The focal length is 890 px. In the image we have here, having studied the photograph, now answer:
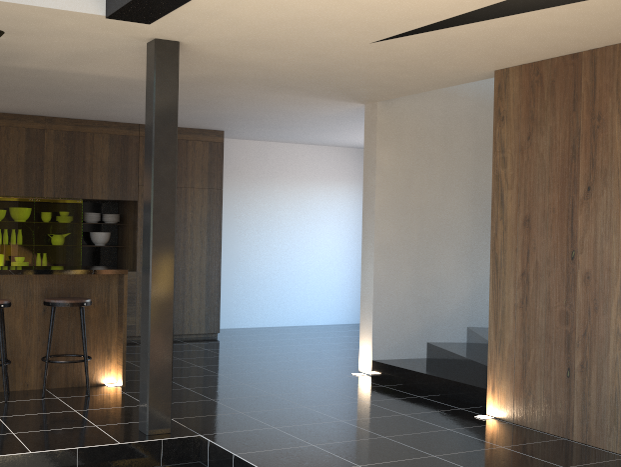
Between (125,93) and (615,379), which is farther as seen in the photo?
(125,93)

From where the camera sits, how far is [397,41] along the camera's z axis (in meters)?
5.94

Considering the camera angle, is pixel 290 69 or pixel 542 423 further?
pixel 290 69

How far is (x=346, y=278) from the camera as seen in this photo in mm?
13557

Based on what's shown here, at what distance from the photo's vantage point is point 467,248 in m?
8.98

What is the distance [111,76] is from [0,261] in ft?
13.1

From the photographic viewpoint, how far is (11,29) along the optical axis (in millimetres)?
5842

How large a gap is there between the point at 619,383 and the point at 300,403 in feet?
8.52

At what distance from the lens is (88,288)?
7.82m

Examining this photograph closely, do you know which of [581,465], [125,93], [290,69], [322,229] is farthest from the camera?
[322,229]

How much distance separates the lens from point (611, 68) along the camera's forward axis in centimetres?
589

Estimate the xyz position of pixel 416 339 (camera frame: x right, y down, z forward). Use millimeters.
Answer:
(1070, 1066, 8904)

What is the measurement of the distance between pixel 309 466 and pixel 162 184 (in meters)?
2.13

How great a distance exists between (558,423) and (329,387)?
2373 mm

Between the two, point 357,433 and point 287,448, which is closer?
point 287,448

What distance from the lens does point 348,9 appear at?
5.12m

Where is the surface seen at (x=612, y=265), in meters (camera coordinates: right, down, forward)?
(2.00, 0.21, 5.85)

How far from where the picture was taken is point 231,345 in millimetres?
10763

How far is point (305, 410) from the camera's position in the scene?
6967 millimetres

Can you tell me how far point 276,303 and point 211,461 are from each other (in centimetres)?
711

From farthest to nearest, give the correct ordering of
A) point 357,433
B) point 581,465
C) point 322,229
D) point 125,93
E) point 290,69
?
1. point 322,229
2. point 125,93
3. point 290,69
4. point 357,433
5. point 581,465

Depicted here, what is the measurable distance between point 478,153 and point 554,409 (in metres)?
3.38

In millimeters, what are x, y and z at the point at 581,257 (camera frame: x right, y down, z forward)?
(1866, 165, 6089)
